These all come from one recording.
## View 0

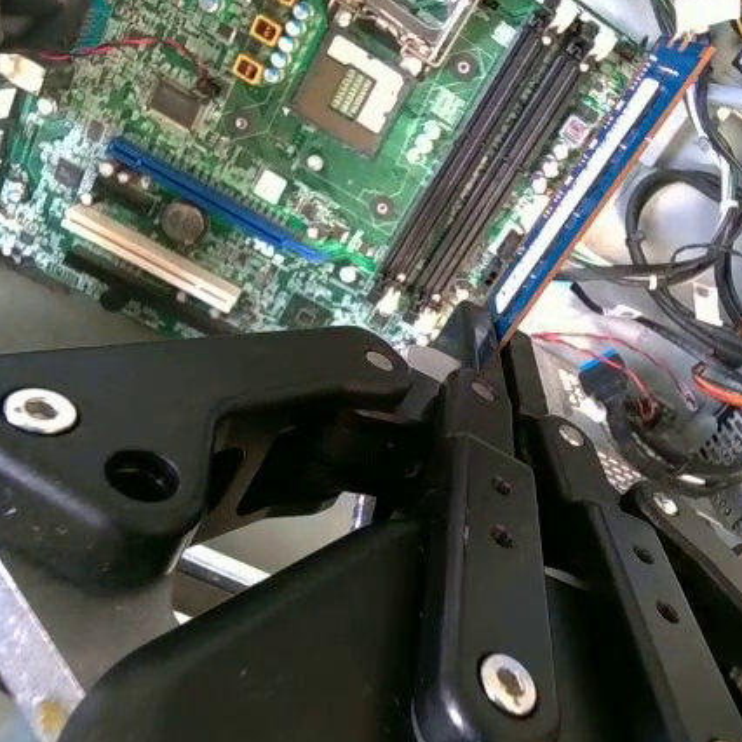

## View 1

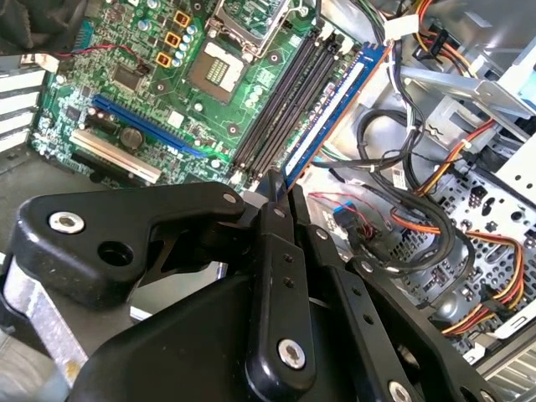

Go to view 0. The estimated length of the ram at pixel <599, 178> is 6.8 cm.
